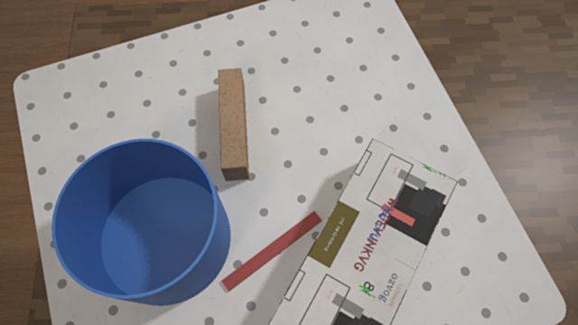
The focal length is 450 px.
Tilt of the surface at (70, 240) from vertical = 0°
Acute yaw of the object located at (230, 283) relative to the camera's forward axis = 53°
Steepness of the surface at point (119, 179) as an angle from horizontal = 89°
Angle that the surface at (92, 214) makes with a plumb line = 1°
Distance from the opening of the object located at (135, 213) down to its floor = 8 cm
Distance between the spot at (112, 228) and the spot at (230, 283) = 12 cm
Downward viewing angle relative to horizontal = 69°
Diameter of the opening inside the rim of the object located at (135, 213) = 11 cm
